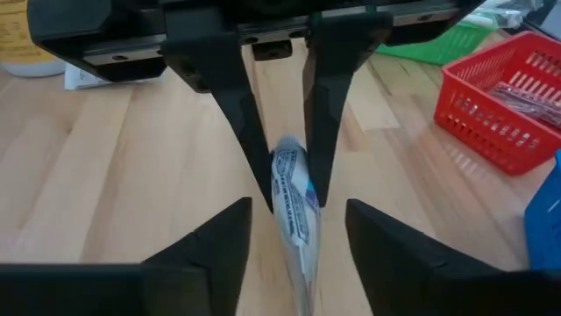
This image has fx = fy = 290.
Is the blue basket at pixel x=542, y=219 right of the gripper or left of it?
right
remaining gripper advance to the blue basket at pixel x=542, y=219 in inches?
2.7
how far is the blue basket at pixel x=542, y=219 off the gripper line vertically in the hand cam
Measure in inches. Count down as positive.
1.9
